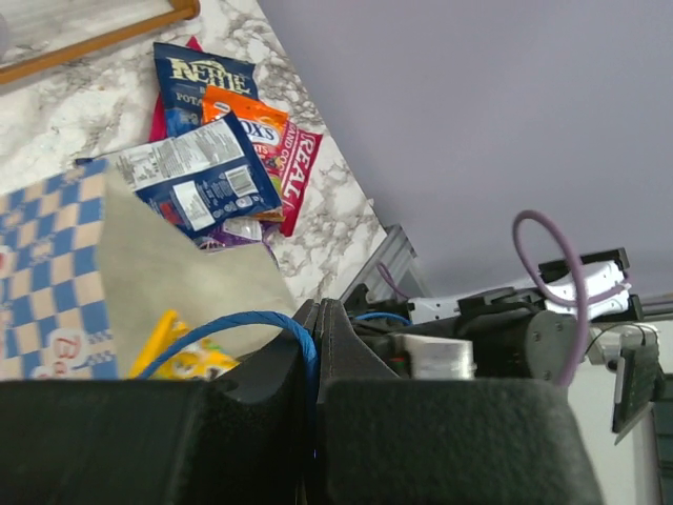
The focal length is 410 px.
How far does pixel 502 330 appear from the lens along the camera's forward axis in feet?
0.952

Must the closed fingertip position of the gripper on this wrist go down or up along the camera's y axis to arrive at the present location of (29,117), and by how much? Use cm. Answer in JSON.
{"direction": "up", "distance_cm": 16.7}

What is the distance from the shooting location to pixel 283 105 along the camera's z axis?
2.407 ft

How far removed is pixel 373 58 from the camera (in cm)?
74.2

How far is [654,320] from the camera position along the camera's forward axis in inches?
28.78

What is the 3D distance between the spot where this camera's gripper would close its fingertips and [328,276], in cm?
57.9

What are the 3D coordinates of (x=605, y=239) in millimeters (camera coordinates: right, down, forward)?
(473, -33, 729)

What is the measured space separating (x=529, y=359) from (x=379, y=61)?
2.081ft

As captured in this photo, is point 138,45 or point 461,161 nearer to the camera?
point 138,45

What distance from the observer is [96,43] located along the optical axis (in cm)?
47.4

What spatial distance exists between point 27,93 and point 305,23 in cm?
49.7

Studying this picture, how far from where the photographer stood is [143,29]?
0.527 metres

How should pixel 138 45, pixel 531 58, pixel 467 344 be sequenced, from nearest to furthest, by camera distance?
pixel 467 344
pixel 138 45
pixel 531 58

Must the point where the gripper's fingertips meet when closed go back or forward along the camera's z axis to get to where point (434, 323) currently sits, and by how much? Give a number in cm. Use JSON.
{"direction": "forward", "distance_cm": 19.8}

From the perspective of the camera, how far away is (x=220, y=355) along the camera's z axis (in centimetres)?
29.9

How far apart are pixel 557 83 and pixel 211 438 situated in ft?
2.453

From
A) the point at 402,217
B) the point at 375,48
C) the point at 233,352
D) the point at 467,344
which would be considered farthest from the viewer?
the point at 402,217

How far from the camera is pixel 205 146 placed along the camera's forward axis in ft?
1.605

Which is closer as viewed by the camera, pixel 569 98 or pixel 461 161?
pixel 569 98

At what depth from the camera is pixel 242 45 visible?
2.259 feet

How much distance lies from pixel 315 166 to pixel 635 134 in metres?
0.516

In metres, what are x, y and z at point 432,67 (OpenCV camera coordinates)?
(0.159, -0.327, 0.706)

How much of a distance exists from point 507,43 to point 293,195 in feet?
1.333

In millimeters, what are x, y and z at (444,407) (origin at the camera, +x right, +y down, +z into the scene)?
(8, 12, 32)

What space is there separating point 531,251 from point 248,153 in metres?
0.586

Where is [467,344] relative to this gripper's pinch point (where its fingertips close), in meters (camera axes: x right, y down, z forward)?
(0.086, 0.035, 0.106)

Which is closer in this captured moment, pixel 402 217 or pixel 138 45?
pixel 138 45
